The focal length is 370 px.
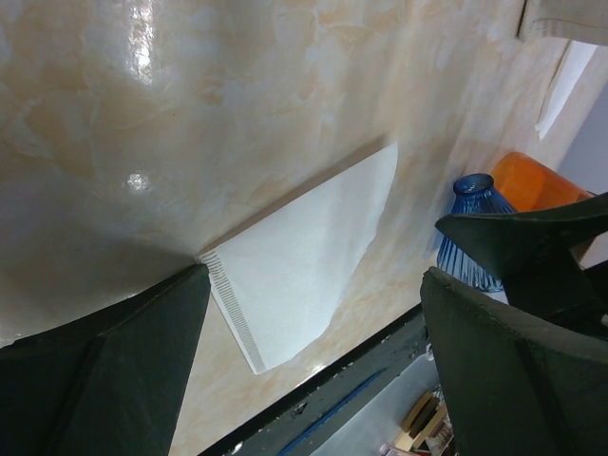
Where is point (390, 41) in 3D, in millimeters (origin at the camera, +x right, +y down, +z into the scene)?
(37, -83, 164)

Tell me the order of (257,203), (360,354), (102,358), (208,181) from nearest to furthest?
(102,358) < (208,181) < (257,203) < (360,354)

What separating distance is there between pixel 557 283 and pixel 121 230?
0.836 ft

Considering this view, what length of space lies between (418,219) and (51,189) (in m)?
0.25

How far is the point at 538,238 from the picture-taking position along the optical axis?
23.8 cm

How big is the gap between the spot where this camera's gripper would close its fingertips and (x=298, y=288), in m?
0.06

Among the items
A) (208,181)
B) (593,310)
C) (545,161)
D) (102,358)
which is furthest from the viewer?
(545,161)

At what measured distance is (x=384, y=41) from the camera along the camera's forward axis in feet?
0.53

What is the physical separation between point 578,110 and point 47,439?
0.67 meters

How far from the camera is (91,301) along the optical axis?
12.2cm

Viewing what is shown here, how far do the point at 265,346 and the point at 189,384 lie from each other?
49 mm

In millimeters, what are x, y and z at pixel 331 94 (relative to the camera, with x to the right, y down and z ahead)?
(9, -56, 154)

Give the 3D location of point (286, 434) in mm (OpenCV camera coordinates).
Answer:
(-19, 176, 314)

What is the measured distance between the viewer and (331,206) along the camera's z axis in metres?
0.20

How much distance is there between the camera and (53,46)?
83 mm

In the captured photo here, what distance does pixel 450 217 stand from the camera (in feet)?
0.78

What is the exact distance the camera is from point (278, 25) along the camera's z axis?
121mm

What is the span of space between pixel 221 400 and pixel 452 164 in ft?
0.76

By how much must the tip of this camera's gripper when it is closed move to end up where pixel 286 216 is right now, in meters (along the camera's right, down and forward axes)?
(-0.011, -0.025, 0.023)

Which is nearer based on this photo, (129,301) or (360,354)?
(129,301)

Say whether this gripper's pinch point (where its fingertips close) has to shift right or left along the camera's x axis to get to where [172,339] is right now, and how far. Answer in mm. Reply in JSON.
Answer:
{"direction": "left", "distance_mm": 43}

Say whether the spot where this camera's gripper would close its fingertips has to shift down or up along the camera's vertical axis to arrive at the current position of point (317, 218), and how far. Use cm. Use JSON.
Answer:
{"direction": "up", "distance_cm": 2.5}

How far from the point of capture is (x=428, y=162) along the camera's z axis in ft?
0.83

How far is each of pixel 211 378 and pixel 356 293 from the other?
123 mm

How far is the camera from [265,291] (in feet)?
0.63

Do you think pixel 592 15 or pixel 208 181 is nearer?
pixel 208 181

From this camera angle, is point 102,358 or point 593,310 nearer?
point 102,358
